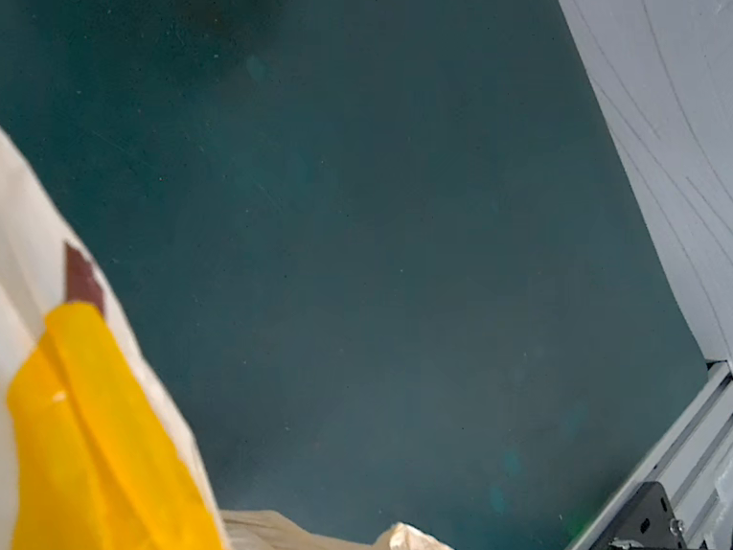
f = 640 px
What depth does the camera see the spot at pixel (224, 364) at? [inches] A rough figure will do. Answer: Its depth is about 12 in.
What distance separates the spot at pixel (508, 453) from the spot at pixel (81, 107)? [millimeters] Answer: It comes to 319 mm.
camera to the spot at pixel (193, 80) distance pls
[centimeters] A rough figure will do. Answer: The camera is 33 cm from the spot at pixel (193, 80).
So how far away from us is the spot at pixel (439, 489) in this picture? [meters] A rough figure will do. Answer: Approximately 0.38 m.
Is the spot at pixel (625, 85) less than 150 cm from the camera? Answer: Yep.
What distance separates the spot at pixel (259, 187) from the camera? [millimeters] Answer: 345 mm or so.
